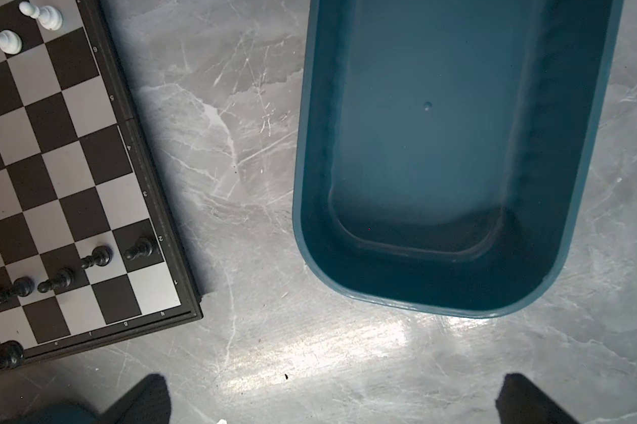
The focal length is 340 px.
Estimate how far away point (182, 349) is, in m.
0.309
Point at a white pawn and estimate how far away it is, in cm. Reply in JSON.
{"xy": [45, 13], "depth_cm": 25.0}
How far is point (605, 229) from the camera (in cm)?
25.6
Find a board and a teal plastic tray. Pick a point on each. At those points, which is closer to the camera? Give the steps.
Board: at (8, 176), depth ≈ 28.1 cm
Teal plastic tray: at (467, 1), depth ≈ 24.3 cm
Comparison: 24.3 < 28.1
Answer: teal plastic tray
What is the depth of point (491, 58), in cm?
24.6
